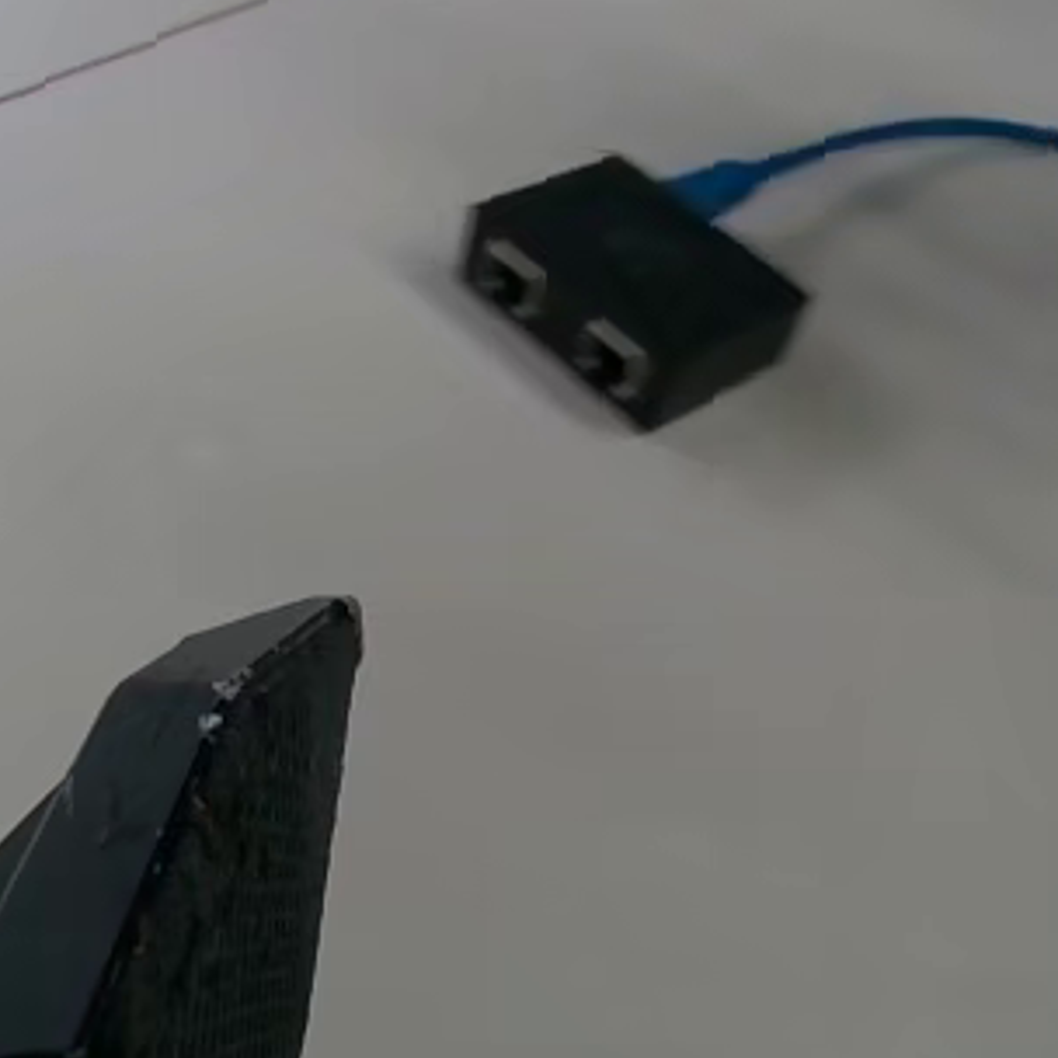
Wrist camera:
The small black box at (596, 262) is approximately 58 mm in width.
